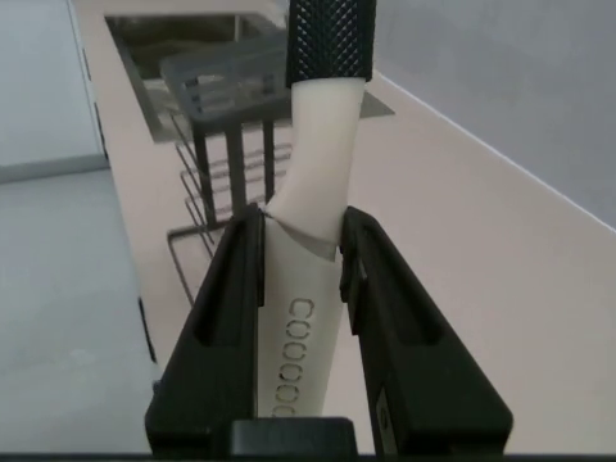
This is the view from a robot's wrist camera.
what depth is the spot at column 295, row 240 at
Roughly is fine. 118 mm.
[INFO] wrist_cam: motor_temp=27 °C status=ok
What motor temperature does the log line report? The log line reports a motor temperature of 27 °C.
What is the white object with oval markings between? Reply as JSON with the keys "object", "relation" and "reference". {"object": "white object with oval markings", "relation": "between", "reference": "dark gripper fingers"}
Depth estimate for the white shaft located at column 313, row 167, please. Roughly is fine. 114 mm.
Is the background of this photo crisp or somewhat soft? The background looks somewhat soft and blurry.
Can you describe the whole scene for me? Two dark gripper fingers hold a white object with a black textured section at the top of the view. Behind it is a pale pinkish-beige surface with a dark wire rack and what looks like a recessed metal basin. A plain grey wall is at the upper right, and pale grey panels are at the left.
